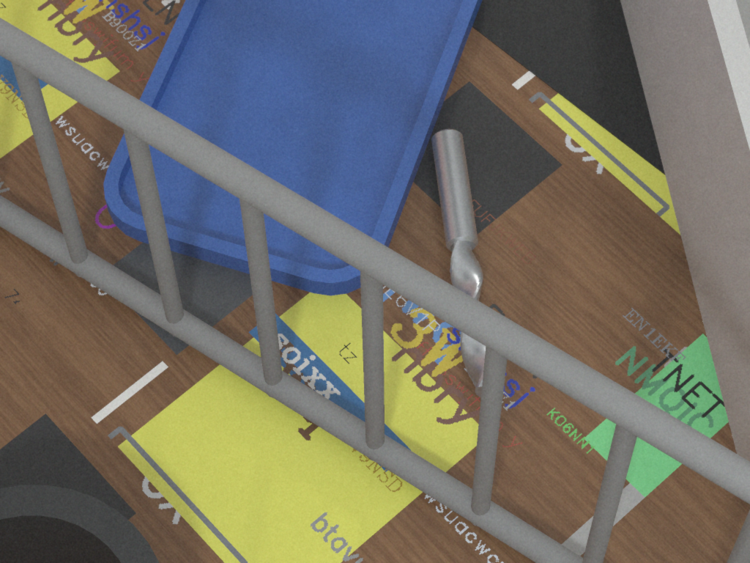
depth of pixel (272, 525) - 73.2 cm
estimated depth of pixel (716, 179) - 71.4 cm
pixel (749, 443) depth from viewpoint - 72.1 cm
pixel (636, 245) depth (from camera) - 78.4 cm
